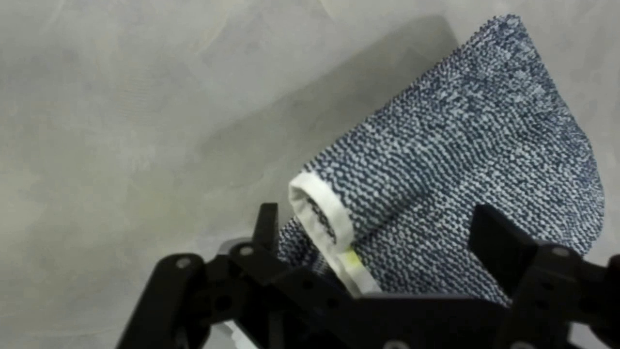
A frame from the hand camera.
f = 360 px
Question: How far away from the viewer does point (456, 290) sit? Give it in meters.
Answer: 0.16 meters

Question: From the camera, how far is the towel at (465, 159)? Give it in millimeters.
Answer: 169 millimeters

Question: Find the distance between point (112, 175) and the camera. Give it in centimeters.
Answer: 17 centimeters

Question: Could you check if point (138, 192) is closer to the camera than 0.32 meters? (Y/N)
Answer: Y

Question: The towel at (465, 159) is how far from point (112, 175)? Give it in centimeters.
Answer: 17 centimeters

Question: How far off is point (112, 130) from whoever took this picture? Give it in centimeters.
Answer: 17 centimeters

